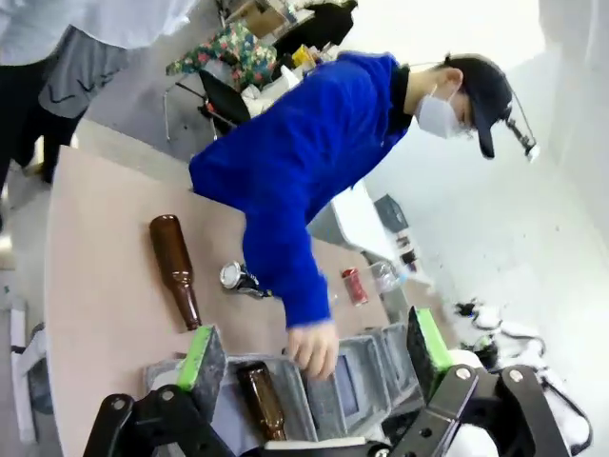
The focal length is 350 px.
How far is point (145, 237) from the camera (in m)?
0.55
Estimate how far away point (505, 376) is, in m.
0.08
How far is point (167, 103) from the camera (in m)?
2.09
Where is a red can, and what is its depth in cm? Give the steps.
Pixel: (358, 295)
Edges: (348, 268), (361, 304)
Span in the image = √((361 - 348)² + (304 - 268)²) = 38 px
Physical span ≈ 12.6 cm
Distance from the camera = focal length × physical span / span in the image = 350 × 12.6 / 38 = 116.1 cm
